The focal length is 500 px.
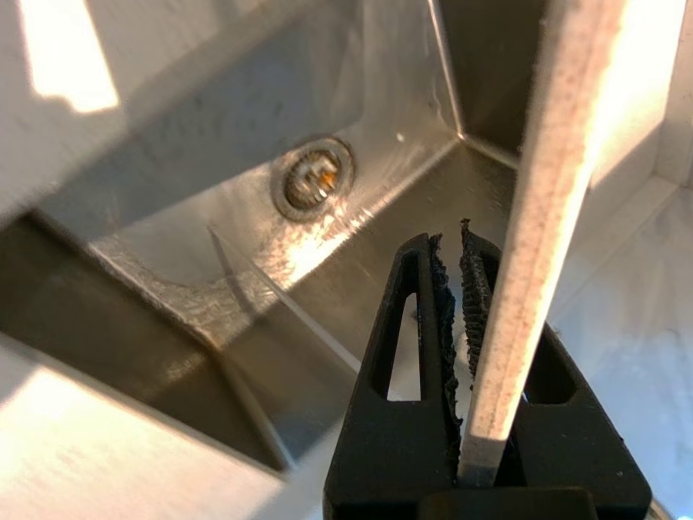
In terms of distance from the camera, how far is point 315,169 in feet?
2.038

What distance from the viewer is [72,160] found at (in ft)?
0.817

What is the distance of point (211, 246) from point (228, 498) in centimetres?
26.9

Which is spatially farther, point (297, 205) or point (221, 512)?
point (297, 205)

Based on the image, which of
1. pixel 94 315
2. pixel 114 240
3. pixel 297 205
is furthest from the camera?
pixel 297 205

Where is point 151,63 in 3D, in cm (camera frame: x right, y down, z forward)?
(-9.1, -9.3, 24.6)

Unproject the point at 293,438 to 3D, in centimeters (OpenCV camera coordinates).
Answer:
(-5.9, 20.3, 56.9)

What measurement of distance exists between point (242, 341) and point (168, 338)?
10.1 centimetres

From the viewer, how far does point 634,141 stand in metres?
0.614

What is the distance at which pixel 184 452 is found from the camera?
406mm

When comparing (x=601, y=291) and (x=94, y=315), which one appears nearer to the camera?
(x=94, y=315)

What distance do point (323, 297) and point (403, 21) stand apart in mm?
351

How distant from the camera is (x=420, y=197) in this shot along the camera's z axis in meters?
0.704

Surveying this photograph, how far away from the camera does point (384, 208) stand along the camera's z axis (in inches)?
27.89

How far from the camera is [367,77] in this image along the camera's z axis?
589 millimetres

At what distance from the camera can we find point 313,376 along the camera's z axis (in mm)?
605

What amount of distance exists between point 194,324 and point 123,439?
0.267m
